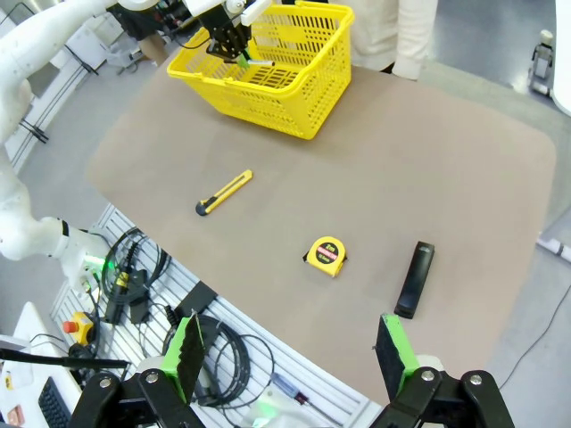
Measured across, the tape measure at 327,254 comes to 2.4in.
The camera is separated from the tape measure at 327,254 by 21.0in.
